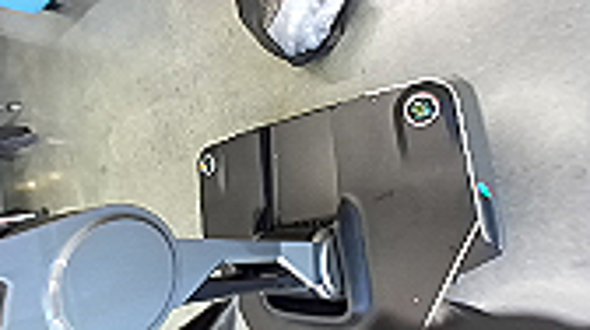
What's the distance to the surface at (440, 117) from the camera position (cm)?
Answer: 51.7 cm.
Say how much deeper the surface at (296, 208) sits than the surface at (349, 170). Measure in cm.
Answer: 10.3 cm.
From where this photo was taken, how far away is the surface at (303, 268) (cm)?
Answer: 51.3 cm.
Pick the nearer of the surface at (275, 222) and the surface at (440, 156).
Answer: The surface at (440, 156).
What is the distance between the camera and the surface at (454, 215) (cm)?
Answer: 49.9 cm.
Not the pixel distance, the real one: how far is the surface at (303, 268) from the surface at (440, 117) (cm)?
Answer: 33.3 cm.
